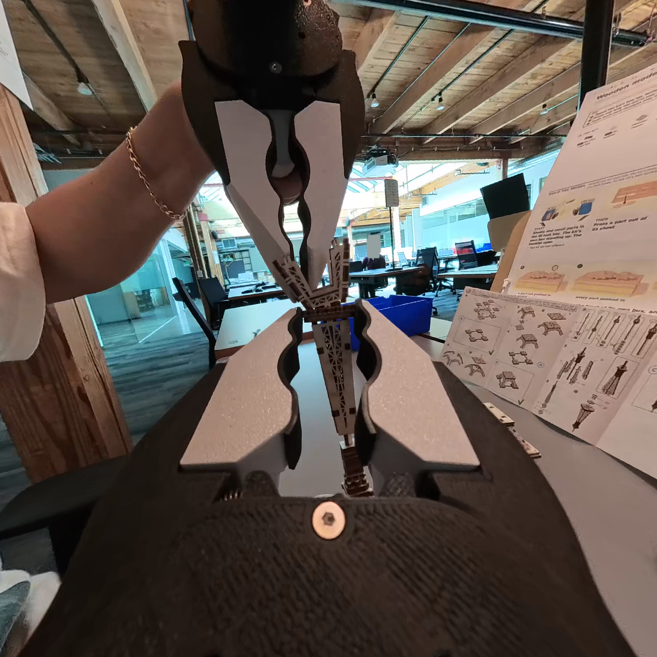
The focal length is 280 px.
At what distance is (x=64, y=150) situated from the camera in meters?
3.95

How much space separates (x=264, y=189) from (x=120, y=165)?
189 millimetres

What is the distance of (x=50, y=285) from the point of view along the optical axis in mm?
287

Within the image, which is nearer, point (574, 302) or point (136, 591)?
point (136, 591)

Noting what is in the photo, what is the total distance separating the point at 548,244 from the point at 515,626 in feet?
1.89

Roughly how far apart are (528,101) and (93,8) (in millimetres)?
6154

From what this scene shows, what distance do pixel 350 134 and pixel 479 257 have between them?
495.8 cm

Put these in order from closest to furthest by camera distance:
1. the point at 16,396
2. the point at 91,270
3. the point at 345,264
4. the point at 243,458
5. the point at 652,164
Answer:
the point at 243,458, the point at 345,264, the point at 91,270, the point at 652,164, the point at 16,396

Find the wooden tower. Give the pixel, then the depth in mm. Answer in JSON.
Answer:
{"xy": [336, 370], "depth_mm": 141}

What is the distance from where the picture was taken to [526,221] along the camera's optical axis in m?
0.51

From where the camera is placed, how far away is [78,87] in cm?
333.7

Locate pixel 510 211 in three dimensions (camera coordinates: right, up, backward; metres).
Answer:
(1.198, 0.771, -1.819)

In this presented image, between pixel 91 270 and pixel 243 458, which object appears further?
pixel 91 270

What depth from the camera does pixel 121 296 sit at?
491.6 centimetres

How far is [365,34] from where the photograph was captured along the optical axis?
3.03m

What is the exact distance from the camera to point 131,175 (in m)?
0.24

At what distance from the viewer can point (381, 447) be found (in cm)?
6.9

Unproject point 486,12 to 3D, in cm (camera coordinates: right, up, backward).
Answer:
(146.1, 292.6, -255.0)
